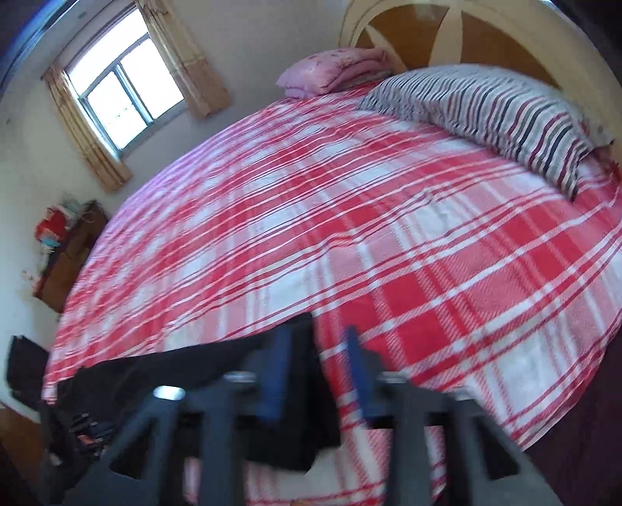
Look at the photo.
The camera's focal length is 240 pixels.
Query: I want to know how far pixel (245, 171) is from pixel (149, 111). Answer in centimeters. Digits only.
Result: 212.1
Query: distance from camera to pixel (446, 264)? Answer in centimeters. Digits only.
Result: 17.1
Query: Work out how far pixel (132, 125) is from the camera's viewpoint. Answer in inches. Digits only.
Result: 61.0
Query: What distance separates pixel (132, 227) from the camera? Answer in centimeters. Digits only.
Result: 73.7
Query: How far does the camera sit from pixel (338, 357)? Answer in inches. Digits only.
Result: 6.5
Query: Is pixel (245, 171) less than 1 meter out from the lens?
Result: Yes
